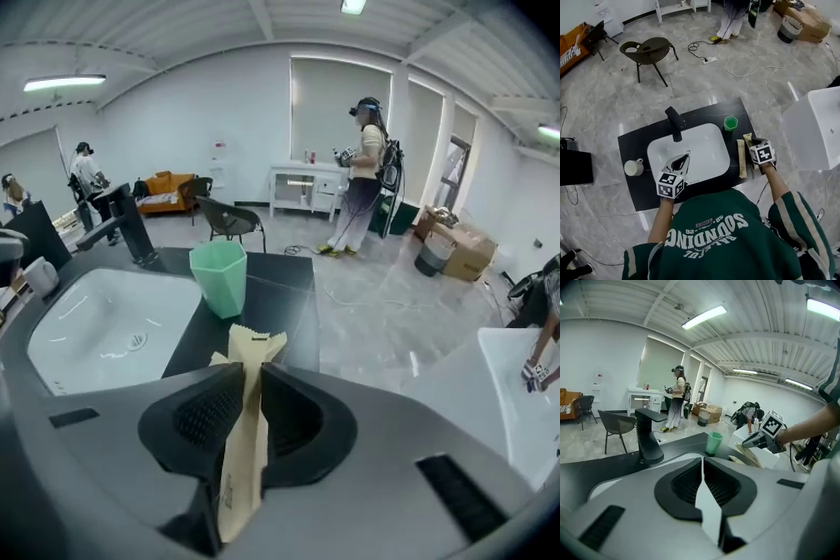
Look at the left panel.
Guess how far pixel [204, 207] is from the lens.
115 centimetres
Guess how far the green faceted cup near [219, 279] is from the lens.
17 centimetres
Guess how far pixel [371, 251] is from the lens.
194 centimetres
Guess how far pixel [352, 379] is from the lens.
87 centimetres
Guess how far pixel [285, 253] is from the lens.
177 centimetres
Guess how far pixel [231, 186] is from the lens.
261 centimetres
